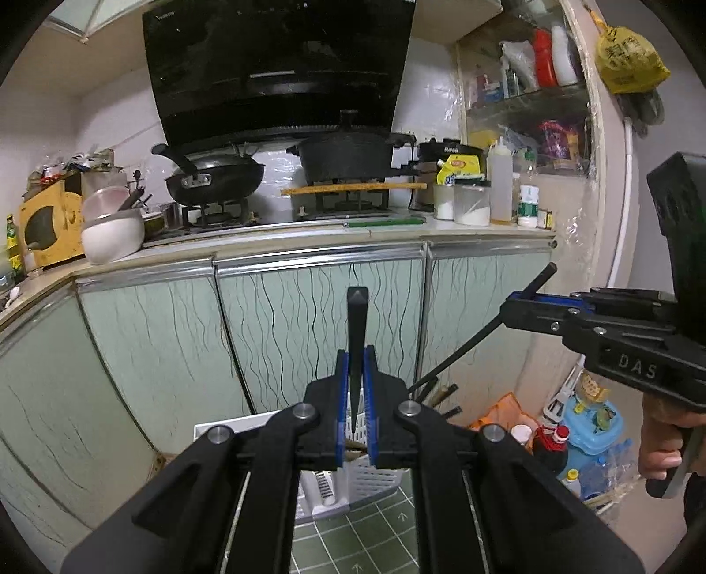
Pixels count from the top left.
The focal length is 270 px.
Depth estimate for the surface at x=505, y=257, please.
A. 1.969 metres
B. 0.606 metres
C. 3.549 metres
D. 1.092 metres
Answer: B
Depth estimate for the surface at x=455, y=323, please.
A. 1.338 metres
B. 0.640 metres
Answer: B
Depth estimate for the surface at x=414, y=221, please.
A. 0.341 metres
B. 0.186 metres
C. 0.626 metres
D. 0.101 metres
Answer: C
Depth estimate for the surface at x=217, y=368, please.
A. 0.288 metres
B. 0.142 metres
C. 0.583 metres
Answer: C
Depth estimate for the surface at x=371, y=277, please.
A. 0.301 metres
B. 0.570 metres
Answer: B
